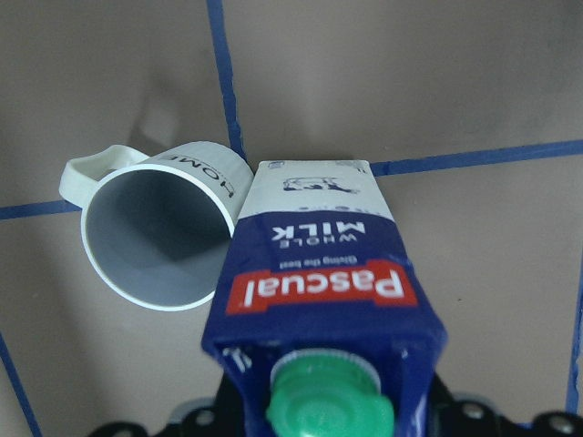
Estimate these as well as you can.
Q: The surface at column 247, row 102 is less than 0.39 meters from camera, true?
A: Yes
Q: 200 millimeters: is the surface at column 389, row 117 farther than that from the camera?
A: Yes
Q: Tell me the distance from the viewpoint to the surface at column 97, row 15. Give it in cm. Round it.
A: 28 centimeters
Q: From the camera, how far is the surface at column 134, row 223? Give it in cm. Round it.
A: 27 centimeters
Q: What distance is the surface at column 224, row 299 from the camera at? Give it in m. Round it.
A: 0.13 meters
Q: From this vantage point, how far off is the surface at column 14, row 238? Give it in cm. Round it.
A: 34 centimeters
